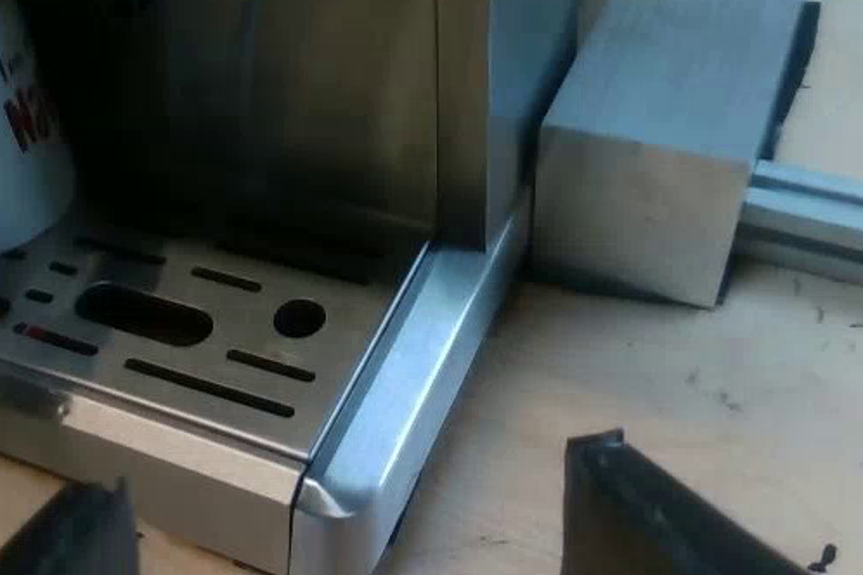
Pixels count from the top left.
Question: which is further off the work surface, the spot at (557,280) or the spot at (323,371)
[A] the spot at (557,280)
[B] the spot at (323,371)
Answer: B

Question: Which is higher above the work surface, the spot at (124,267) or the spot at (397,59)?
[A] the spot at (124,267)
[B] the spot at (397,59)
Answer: B

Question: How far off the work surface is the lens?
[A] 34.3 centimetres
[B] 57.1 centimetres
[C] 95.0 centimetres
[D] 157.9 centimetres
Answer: A

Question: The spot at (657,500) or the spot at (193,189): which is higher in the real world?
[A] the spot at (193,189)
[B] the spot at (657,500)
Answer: B

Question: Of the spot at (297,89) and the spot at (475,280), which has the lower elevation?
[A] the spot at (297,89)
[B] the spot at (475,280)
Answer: B

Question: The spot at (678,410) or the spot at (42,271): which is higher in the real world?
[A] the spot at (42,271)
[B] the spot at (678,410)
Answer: A

